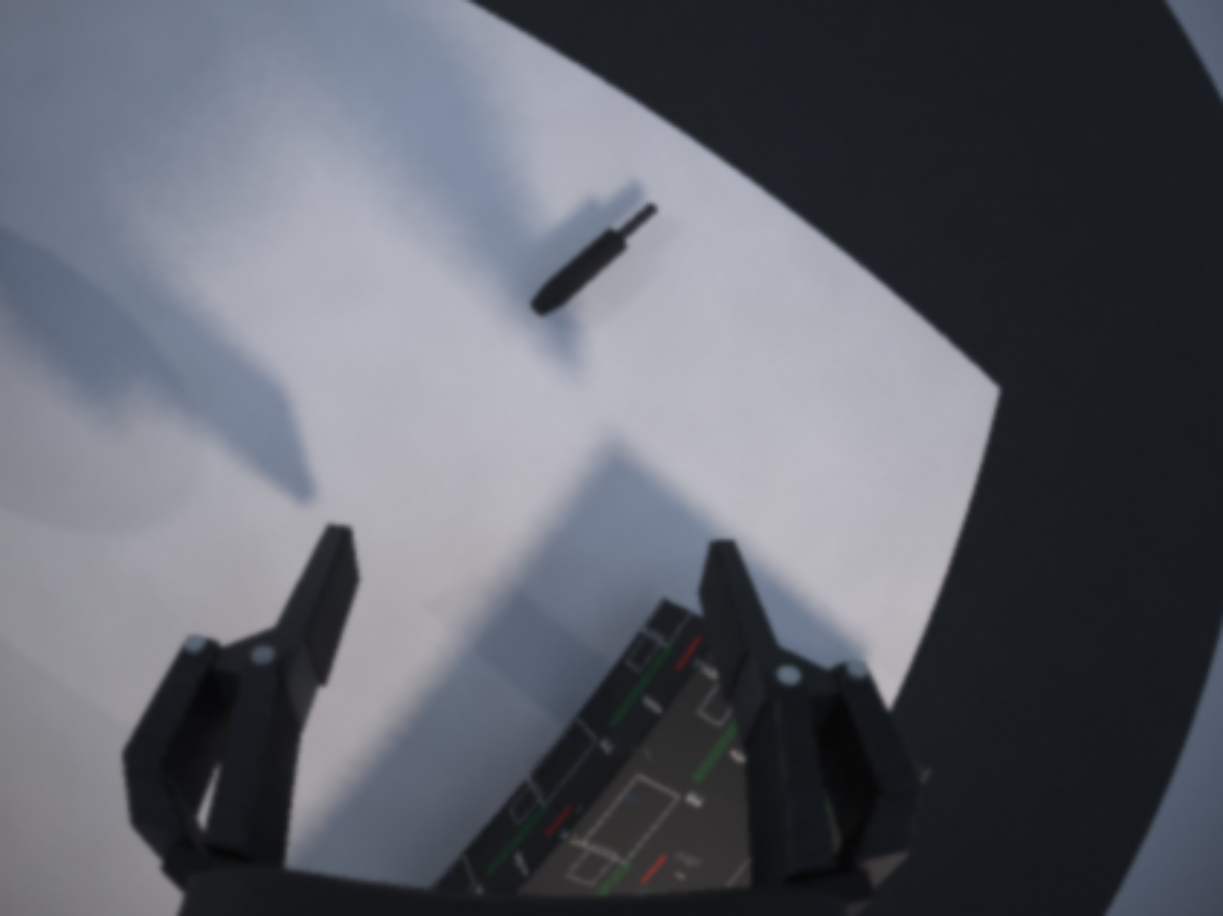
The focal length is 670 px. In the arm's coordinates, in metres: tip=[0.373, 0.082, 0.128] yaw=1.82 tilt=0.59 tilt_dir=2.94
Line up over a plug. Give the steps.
Plug: at (586, 265)
Going straight down, the gripper lands at: (500, 543)
Error right in the picture: about 0.020 m
Error up in the picture: about 0.080 m
Picture right, in the arm's axes = (cos(yaw), sin(yaw)) = (cos(1.82), sin(1.82)) = (-0.247, 0.969)
Picture up, in the arm's axes = (-sin(yaw), cos(yaw)) = (-0.969, -0.247)
Move = error right * picture right + error up * picture up = 0.020 * (-0.247, 0.969) + 0.080 * (-0.969, -0.247) = (-0.082, 0.000) m
New position = tip + move = (0.373, 0.082) + (-0.082, 0.000) = (0.291, 0.082) m
Distance to move = sqrt((-0.082)^2 + 0.000^2) = 0.082 m
Already lined up (within 0.02 m)? 0.082 >= 0.02, so no
